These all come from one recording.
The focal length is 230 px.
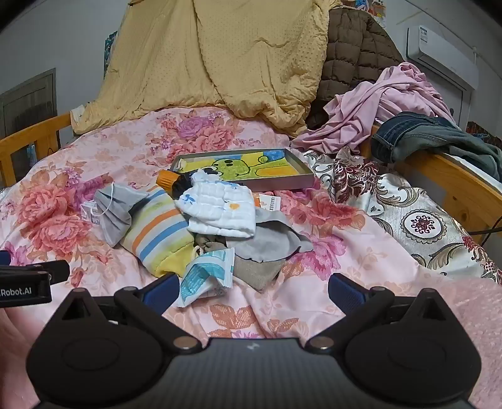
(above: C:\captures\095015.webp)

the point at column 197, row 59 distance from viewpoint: 0.92 m.
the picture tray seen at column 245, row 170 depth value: 0.66 m.
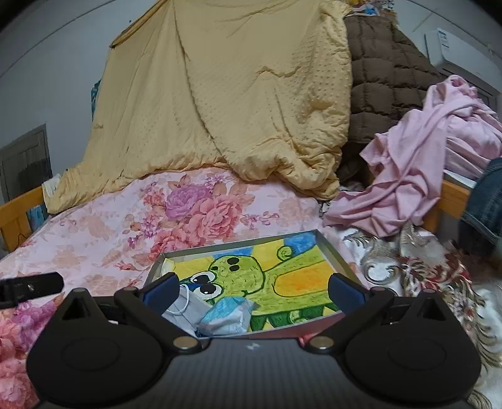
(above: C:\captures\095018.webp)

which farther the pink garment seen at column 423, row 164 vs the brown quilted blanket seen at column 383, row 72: The brown quilted blanket.
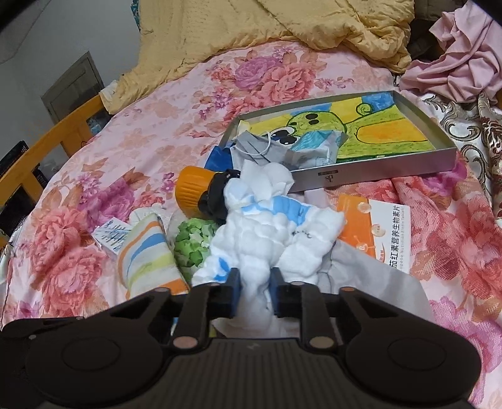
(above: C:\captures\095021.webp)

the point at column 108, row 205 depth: 0.36 m.
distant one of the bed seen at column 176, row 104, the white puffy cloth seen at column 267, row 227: The bed.
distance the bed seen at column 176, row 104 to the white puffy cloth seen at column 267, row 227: 0.58 m.
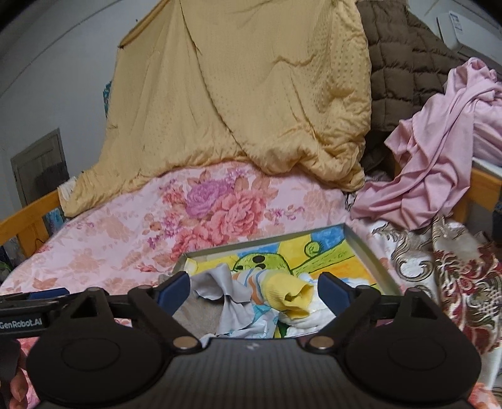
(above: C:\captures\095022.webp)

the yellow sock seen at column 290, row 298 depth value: 0.26 m.
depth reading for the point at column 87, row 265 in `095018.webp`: 0.42 m.
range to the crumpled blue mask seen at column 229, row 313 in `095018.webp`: 0.28 m.
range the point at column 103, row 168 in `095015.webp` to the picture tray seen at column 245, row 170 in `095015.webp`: 0.41 m.
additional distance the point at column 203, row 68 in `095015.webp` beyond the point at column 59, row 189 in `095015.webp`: 0.53 m.
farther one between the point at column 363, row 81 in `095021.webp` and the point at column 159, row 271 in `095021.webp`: The point at column 363, row 81 in `095021.webp`.
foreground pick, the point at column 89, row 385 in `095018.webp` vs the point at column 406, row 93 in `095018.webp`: The point at column 89, row 385 in `095018.webp`.
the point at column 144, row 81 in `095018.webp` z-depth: 0.80 m.
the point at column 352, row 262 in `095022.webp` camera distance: 0.39 m.
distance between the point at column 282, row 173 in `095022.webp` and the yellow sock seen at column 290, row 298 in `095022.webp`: 0.44 m.
